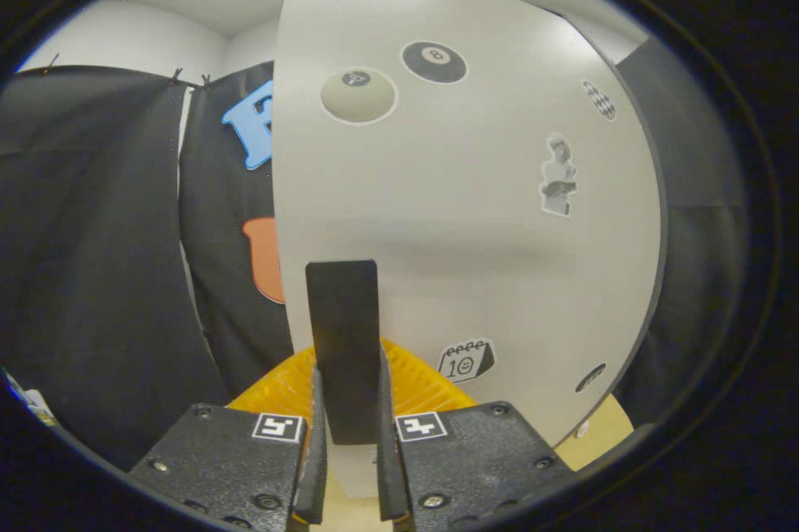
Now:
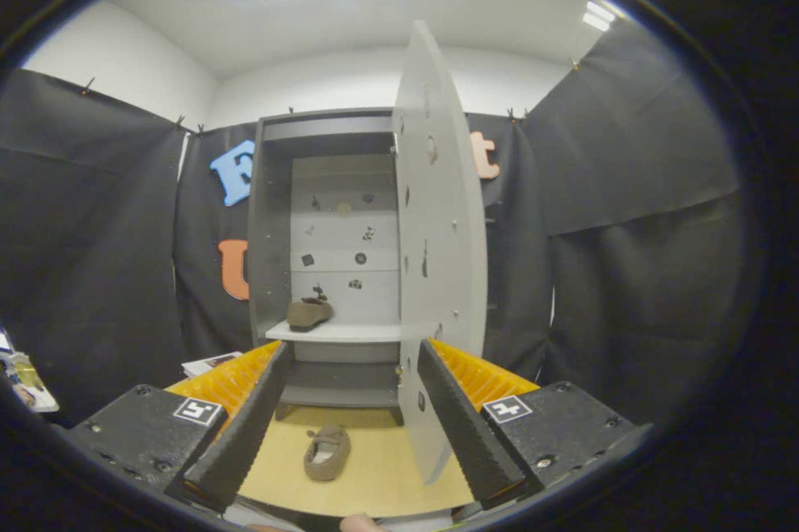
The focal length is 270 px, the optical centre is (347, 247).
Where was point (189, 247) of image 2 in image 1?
[201, 229]
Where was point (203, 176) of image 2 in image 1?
[215, 137]
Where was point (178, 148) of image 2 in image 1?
[177, 108]
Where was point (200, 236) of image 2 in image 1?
[217, 217]
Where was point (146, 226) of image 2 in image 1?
[146, 210]
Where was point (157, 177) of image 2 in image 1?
[153, 150]
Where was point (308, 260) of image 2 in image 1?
hidden
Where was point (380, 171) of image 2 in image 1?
hidden
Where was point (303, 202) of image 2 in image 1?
hidden
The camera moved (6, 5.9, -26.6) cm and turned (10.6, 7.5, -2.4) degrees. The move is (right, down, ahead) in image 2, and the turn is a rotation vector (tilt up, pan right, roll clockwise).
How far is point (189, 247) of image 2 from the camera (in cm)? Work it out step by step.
In image 1: (201, 229)
Lens distortion: too large to triangulate
Depth by eye ≈ 114.3 cm
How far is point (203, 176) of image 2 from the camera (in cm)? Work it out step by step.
In image 1: (215, 137)
Lens distortion: too large to triangulate
Depth by eye ≈ 123.1 cm
